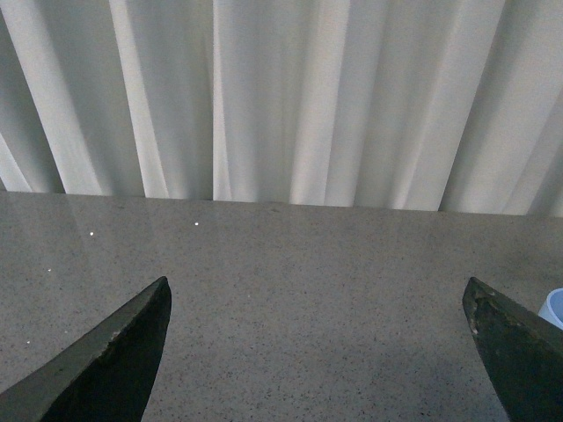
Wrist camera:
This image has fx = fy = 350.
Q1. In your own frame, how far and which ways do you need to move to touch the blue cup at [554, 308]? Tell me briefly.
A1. 0.267 meters right, 0.186 meters down and 0.179 meters forward in the gripper frame.

